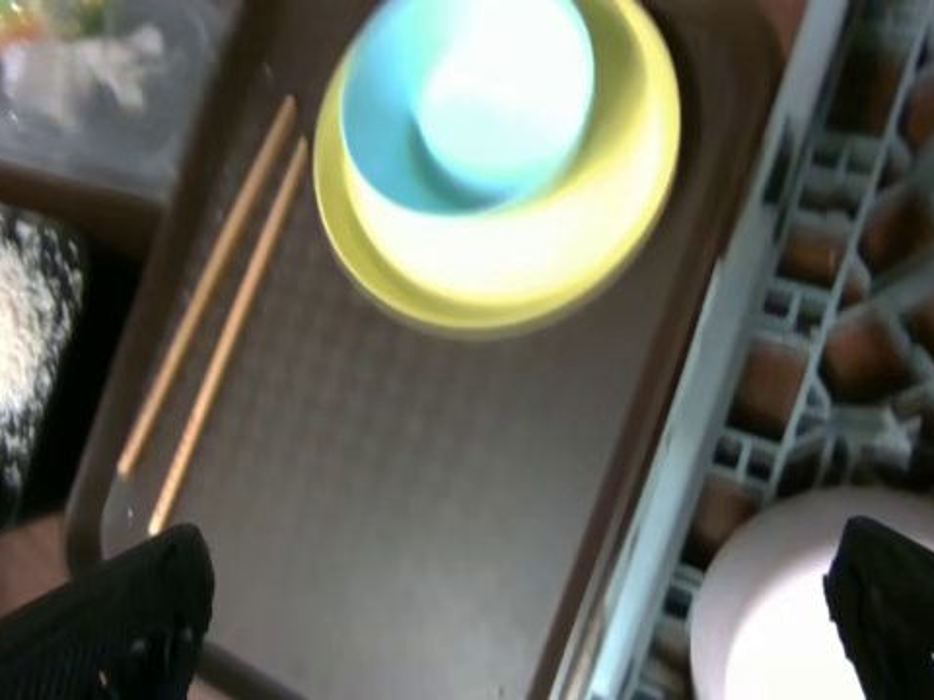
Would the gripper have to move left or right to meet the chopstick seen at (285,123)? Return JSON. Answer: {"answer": "left"}
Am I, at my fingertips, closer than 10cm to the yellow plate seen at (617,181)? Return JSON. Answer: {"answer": false}
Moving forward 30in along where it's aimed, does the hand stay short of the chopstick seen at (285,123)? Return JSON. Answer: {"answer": false}
